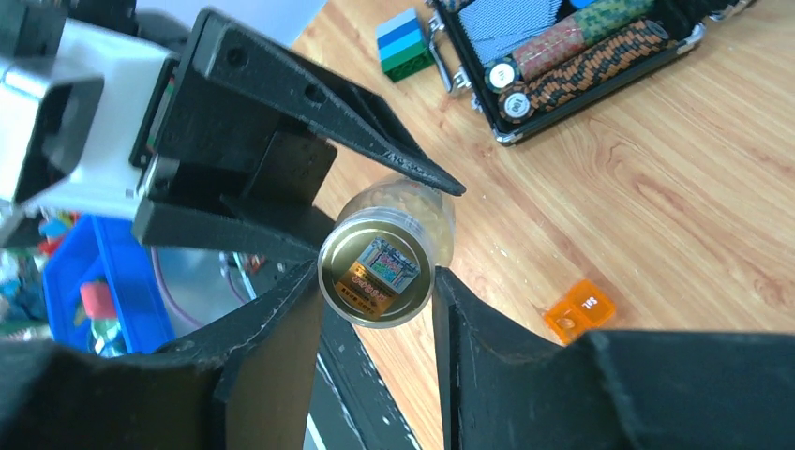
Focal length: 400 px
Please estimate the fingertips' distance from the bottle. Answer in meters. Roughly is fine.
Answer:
About 0.02 m.
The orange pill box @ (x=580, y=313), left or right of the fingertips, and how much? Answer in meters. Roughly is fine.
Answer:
Right 0.18 m.
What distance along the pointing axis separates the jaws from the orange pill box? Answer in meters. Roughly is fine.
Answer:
About 0.10 m.
